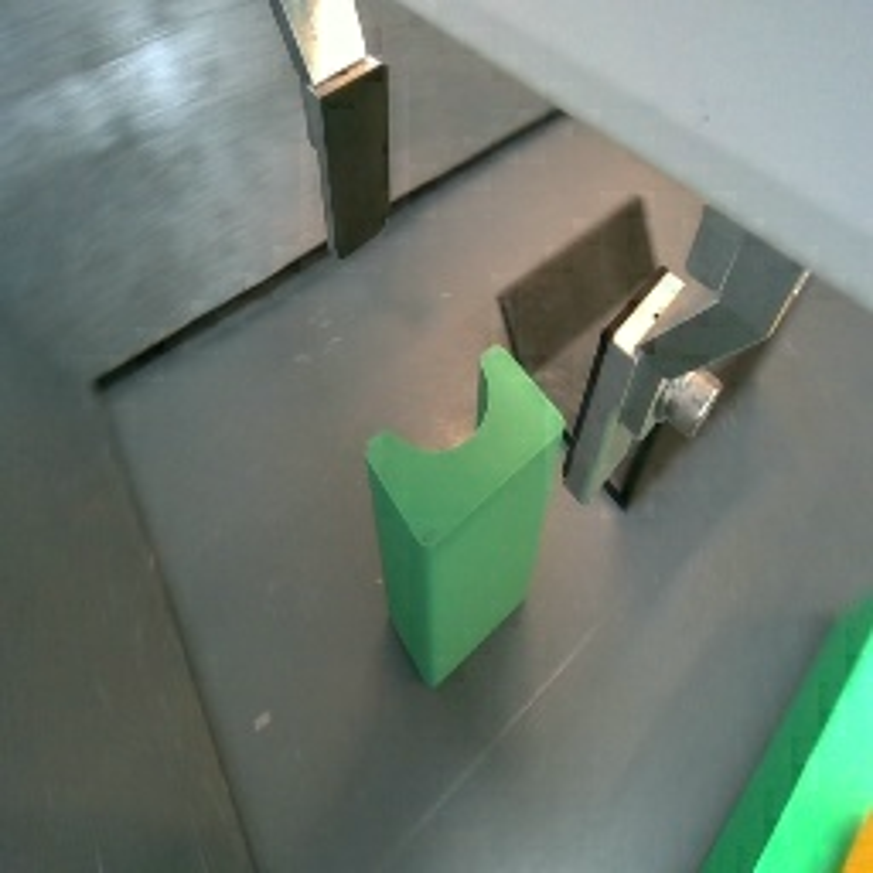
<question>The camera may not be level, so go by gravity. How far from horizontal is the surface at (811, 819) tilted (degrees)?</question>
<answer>1</answer>
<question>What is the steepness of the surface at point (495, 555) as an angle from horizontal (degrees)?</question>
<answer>89</answer>
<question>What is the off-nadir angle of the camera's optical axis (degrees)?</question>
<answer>37</answer>
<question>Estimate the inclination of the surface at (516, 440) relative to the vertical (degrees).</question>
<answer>89</answer>
